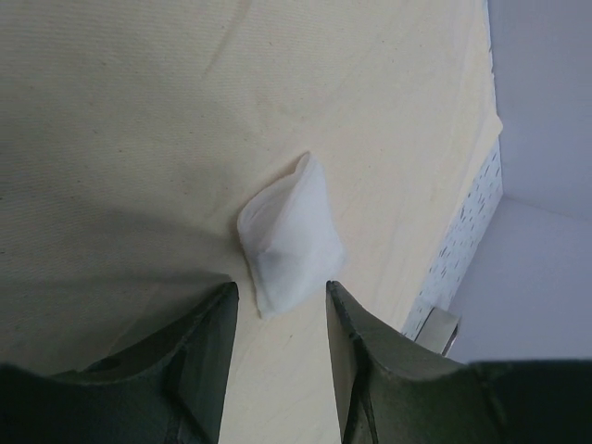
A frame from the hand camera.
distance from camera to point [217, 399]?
10.8cm
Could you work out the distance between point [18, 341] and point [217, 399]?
5.4cm
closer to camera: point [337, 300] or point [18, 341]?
point [18, 341]
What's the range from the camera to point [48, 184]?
7.9cm
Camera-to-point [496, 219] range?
82.9cm
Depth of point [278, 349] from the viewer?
20.0cm
